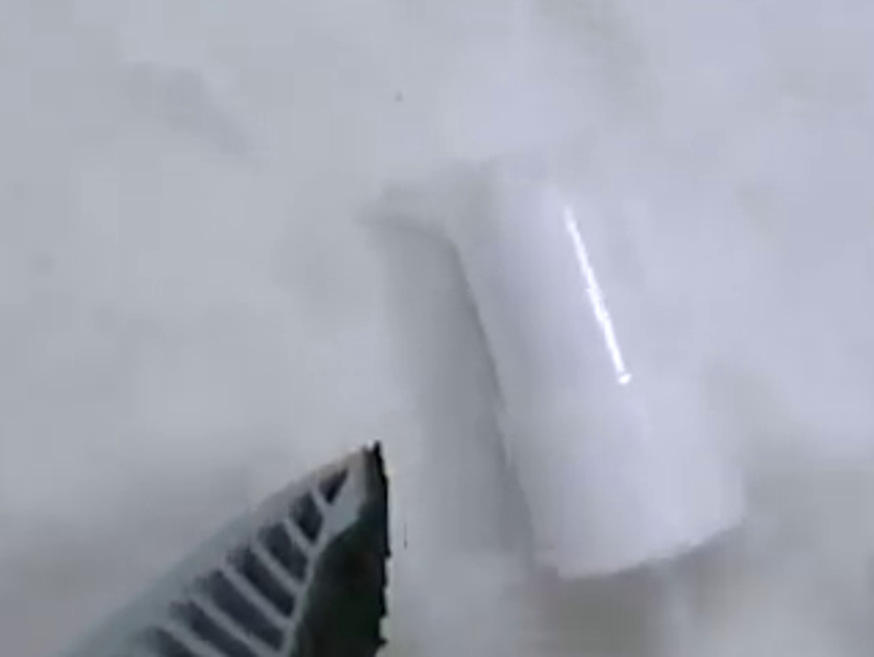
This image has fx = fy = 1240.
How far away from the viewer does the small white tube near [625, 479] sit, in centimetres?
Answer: approx. 14.3 centimetres
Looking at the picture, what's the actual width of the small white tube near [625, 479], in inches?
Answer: approx. 0.8 inches
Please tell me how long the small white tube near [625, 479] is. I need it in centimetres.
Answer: approx. 4.6 centimetres
